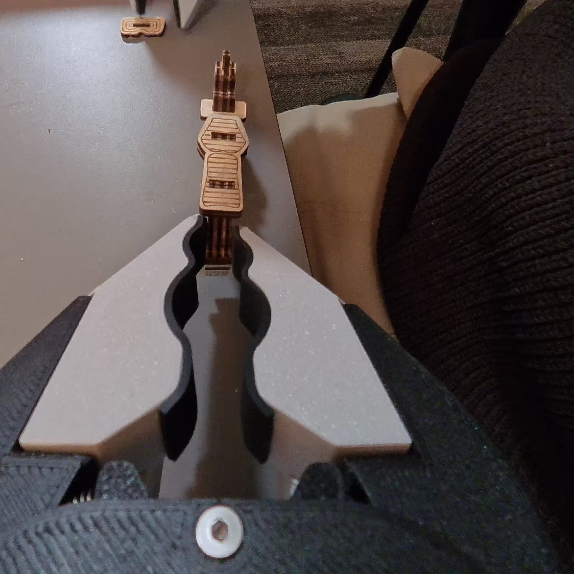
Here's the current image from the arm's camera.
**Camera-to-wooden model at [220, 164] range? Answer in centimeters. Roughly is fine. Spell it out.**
Fourteen centimetres.

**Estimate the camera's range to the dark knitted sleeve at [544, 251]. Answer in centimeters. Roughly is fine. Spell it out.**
Sixteen centimetres.

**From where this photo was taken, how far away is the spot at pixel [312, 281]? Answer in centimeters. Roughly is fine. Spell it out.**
Eleven centimetres.

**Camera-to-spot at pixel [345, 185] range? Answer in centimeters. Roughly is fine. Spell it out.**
Twenty-eight centimetres.

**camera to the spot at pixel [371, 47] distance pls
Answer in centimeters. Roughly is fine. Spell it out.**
One hundred twenty-one centimetres.

